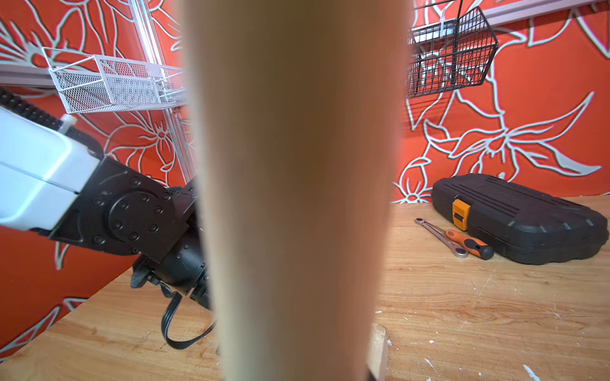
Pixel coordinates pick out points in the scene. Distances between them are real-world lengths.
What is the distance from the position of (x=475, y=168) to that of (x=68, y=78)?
0.950 m

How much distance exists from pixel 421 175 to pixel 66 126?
0.685 metres

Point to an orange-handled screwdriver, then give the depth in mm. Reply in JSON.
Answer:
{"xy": [469, 242], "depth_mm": 383}

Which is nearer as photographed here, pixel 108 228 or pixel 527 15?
pixel 108 228

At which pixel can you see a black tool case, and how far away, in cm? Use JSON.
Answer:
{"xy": [521, 218], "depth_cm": 34.2}

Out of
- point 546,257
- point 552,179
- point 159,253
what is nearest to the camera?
point 159,253

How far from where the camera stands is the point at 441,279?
0.335 metres

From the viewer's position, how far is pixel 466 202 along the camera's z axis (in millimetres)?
417

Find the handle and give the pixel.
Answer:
(296,181)

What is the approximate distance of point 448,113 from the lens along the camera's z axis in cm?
53.9

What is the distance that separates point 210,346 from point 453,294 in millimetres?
350

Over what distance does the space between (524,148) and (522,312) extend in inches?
17.24

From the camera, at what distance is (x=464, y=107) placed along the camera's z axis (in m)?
0.527

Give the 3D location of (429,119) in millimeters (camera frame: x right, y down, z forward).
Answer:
(341, -161, 554)

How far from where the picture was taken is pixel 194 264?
0.667ft

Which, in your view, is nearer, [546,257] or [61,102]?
[546,257]

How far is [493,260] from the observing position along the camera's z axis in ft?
1.157

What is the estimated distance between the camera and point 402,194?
0.633 meters

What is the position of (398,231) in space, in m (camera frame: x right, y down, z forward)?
(0.216, 0.092, 0.459)

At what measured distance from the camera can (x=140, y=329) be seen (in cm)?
33.3
